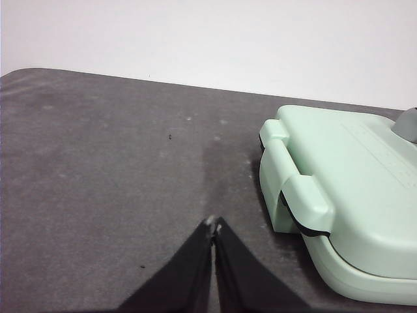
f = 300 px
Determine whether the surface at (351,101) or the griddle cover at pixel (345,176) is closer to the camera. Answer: Going with the griddle cover at pixel (345,176).
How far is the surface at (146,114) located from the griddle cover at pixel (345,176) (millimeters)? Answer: roughly 369 mm
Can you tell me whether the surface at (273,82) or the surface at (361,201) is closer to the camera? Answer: It looks like the surface at (361,201) is nearer.
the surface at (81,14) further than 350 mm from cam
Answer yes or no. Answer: Yes
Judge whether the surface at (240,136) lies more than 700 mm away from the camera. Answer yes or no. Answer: No
